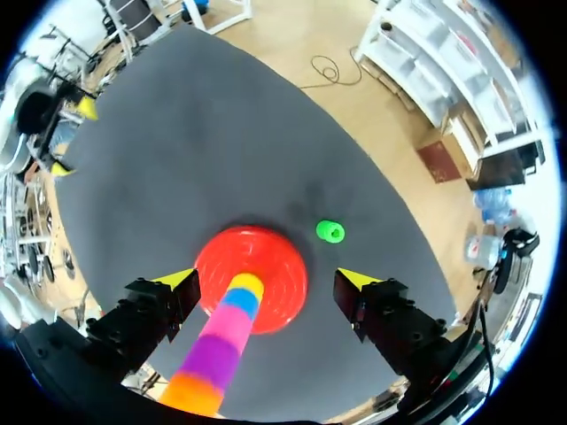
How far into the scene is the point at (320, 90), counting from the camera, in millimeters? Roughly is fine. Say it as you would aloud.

One thousand twenty-six millimetres

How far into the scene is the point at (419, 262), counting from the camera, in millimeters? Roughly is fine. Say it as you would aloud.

Two hundred fifty-four millimetres

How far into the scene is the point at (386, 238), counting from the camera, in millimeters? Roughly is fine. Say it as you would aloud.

Two hundred fifty-nine millimetres

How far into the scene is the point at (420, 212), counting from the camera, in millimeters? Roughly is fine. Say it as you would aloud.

One thousand seven millimetres

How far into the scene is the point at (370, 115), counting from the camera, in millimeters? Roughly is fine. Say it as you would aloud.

One thousand fifteen millimetres

